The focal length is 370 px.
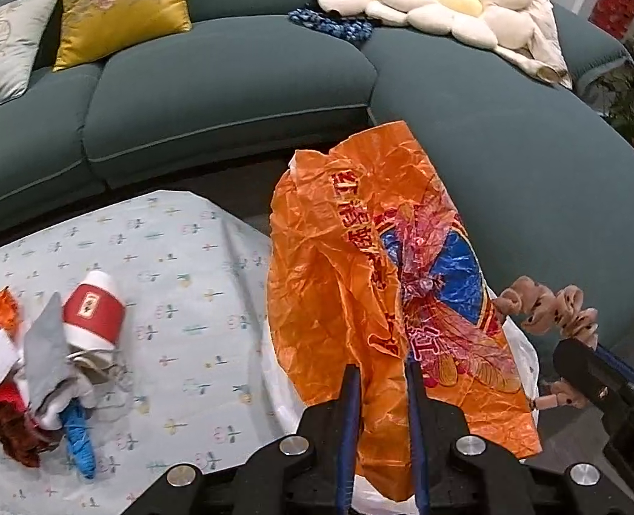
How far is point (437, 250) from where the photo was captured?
0.483 feet

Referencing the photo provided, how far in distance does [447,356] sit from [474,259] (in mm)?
43

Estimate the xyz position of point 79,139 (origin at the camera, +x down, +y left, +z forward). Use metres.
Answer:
(-0.263, 0.540, 0.678)

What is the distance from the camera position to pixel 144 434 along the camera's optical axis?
0.923 feet

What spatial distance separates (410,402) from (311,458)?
3.7 centimetres

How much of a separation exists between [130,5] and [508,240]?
3.669 feet

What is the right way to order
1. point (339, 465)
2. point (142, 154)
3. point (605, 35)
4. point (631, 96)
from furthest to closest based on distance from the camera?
point (631, 96) > point (605, 35) > point (142, 154) > point (339, 465)

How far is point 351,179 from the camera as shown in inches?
5.76

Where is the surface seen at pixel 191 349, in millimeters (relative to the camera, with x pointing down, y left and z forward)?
(84, 122, 334)

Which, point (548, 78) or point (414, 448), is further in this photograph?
point (548, 78)

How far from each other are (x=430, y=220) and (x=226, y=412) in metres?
0.247

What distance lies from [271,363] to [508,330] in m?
0.235

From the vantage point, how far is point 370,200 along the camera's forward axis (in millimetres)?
152

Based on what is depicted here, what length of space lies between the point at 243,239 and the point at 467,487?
1.430 ft

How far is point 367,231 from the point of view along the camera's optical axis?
5.27 inches

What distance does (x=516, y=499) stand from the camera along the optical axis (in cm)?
5.3

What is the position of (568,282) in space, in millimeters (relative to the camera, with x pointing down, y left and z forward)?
(36, -396, 493)

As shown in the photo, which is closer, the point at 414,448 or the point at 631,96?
the point at 414,448

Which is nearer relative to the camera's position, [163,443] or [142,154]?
[163,443]

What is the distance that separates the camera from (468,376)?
130 millimetres

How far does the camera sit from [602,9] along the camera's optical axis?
1019 millimetres

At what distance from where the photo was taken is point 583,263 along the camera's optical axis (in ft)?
1.673

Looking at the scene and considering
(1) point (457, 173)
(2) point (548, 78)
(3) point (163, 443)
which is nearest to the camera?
(3) point (163, 443)
